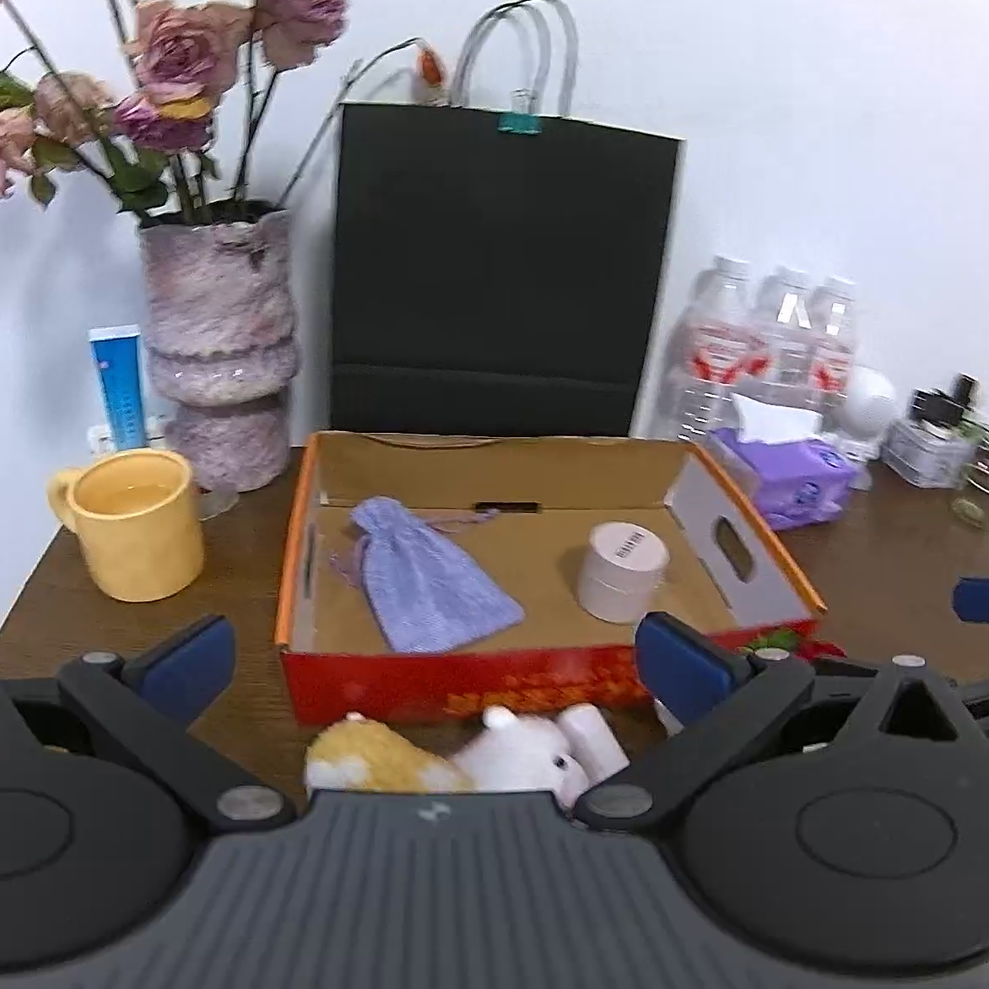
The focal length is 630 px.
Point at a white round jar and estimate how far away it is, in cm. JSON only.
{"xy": [622, 572], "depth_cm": 40.3}
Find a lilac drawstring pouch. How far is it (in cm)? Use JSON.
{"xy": [430, 589], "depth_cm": 42.6}
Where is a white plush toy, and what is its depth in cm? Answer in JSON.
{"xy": [527, 753], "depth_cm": 28.1}
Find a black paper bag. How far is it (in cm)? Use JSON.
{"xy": [494, 277], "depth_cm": 45.2}
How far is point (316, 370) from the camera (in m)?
0.597
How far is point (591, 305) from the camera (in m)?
0.464
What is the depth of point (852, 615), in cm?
43.6
